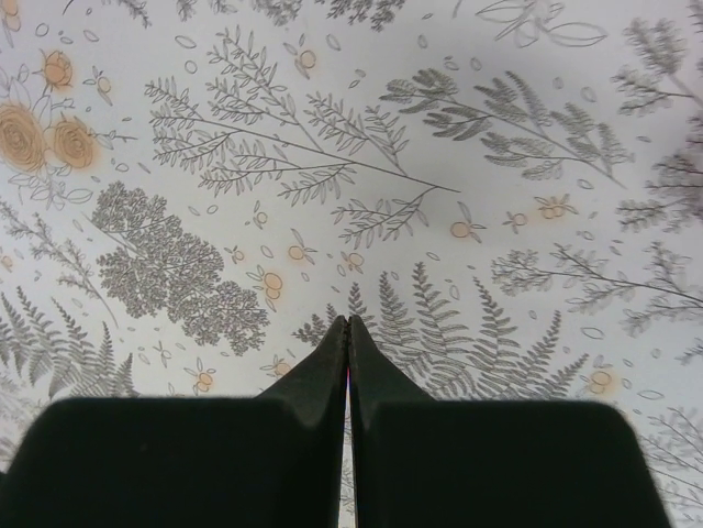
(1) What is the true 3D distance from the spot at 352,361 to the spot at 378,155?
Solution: 12.9 cm
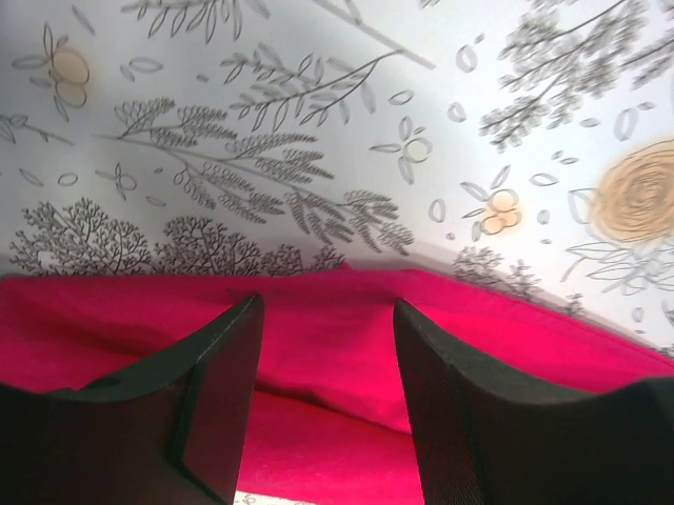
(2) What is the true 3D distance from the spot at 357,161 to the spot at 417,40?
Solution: 3.9 cm
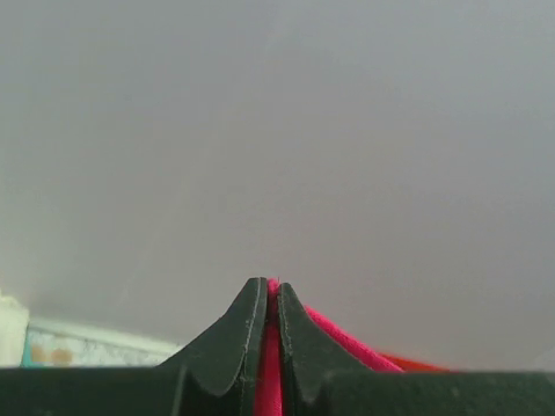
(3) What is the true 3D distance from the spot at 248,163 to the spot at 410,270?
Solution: 32.4 cm
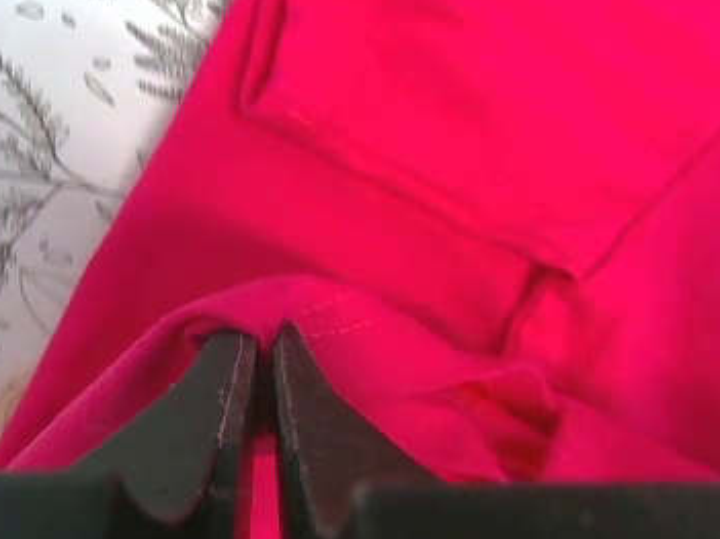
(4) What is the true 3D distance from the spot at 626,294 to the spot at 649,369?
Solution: 2.1 cm
